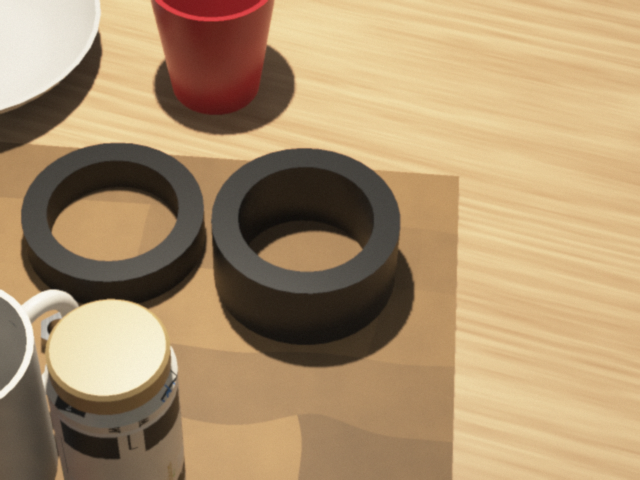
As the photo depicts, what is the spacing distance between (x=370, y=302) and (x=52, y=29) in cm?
30.5

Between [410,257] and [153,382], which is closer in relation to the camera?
[153,382]

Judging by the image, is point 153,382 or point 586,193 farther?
point 586,193

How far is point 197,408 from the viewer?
2.684 feet

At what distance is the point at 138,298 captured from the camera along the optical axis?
2.815ft

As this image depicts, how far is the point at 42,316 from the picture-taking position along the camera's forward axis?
85.4 centimetres

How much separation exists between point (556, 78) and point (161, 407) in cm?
41.1

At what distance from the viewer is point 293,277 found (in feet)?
2.676

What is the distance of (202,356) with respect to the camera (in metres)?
0.840

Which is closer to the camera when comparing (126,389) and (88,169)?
(126,389)

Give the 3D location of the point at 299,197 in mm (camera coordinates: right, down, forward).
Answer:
(-12, -25, 887)

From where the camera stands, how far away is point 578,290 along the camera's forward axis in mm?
877

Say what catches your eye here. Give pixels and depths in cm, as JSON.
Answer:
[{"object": "mug", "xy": [26, 391], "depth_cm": 70.9}]

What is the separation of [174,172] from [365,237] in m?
0.119

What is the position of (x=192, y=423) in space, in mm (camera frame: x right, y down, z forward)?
(-68, 98, 812)

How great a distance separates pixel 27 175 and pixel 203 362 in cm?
17.6

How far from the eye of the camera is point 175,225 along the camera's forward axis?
867 millimetres

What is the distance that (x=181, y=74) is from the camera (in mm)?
932
